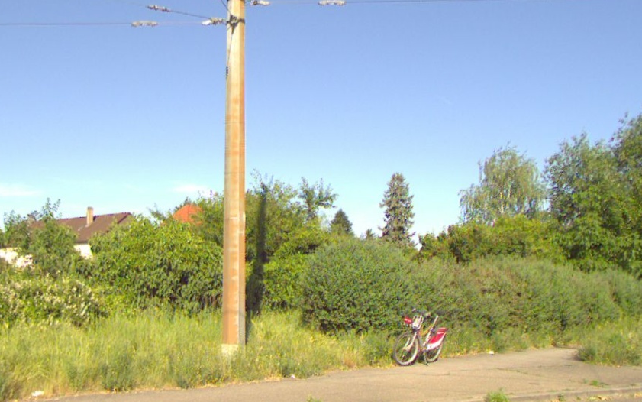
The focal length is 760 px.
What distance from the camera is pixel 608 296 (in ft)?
83.9

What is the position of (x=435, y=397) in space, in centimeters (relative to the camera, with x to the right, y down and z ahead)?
(163, 275, 1142)

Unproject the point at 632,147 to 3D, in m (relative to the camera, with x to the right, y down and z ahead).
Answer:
(14.51, -2.26, 41.14)

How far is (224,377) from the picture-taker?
36.3ft

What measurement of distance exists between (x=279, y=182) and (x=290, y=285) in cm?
408

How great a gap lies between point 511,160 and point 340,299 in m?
43.1

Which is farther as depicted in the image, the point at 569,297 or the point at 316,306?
the point at 569,297

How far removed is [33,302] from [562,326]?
50.9ft

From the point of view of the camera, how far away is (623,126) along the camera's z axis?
41.8m

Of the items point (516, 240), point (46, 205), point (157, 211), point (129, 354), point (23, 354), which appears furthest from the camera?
point (516, 240)

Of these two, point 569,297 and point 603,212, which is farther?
point 603,212

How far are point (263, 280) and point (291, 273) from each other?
96cm

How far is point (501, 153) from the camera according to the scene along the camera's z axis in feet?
190

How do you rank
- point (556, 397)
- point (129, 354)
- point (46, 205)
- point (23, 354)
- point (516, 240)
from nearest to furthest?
1. point (23, 354)
2. point (129, 354)
3. point (556, 397)
4. point (46, 205)
5. point (516, 240)

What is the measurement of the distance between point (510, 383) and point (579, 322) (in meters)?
11.4

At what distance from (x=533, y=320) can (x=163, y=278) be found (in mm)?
10705

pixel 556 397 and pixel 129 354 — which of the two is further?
pixel 556 397

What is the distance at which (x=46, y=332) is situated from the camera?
1219cm

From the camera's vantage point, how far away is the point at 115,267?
1691 cm

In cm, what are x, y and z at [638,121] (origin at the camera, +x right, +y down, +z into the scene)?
(1486, -348, 4162)

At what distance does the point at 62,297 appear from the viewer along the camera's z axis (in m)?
14.4

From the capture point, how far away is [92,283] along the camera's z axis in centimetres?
1665

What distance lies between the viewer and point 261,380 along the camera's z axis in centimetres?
1179
